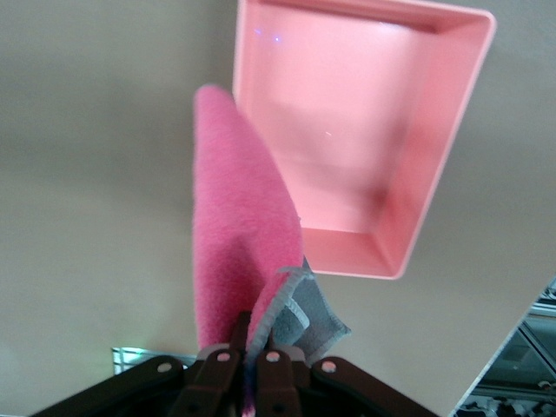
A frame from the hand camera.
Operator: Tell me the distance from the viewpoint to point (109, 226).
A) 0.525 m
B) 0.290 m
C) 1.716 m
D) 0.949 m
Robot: A
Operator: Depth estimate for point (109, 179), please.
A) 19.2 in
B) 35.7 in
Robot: A
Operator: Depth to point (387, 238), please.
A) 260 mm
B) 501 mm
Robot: B
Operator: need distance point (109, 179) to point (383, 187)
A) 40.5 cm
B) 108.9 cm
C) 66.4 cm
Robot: A
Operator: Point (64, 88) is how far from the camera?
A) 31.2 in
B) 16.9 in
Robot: B
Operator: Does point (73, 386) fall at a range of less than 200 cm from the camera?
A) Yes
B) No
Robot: A
